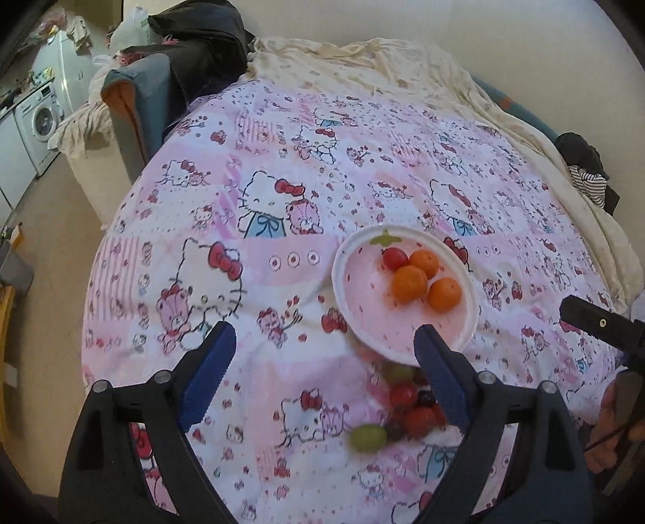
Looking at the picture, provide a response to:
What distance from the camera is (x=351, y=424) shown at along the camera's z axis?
0.198 m

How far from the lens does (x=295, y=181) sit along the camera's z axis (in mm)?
365

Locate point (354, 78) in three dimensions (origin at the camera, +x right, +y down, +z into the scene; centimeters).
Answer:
(13.0, -76.0, 84.5)

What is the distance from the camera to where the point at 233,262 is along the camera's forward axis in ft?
0.863

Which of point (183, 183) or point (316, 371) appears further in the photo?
point (183, 183)

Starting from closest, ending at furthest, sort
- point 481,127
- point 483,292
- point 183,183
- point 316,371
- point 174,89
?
point 316,371, point 183,183, point 483,292, point 174,89, point 481,127

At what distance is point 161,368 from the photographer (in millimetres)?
178

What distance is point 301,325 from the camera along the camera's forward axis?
251 millimetres

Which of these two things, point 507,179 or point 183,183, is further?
point 507,179

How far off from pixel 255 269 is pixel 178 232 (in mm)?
104

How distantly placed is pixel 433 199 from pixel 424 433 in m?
0.376

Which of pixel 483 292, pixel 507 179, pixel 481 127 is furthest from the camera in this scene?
pixel 481 127

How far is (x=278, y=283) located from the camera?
0.273 metres

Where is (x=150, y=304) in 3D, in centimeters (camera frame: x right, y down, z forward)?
(-18.4, 4.8, 21.4)

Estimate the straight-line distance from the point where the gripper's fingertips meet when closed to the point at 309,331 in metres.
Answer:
0.123

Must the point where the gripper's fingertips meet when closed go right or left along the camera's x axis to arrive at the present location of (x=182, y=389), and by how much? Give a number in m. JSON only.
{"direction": "left", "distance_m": 0.045}

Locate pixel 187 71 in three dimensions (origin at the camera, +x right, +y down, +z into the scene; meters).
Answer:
(-0.341, -0.468, 0.417)

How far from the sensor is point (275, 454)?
16.6 centimetres

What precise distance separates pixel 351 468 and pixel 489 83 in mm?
1677

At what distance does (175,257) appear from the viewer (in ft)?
0.793

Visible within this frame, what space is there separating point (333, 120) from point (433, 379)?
0.574 metres

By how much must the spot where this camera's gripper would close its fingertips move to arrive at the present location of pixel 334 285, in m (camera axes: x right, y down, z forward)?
(0.011, -0.006, 0.132)

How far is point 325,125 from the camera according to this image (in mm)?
501

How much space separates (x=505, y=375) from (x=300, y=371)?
26.5cm

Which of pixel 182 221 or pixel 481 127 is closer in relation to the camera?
pixel 182 221

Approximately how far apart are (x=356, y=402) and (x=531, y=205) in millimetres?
658

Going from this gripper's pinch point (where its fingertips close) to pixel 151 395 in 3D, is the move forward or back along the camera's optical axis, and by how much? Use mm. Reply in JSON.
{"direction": "back", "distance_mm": 75}
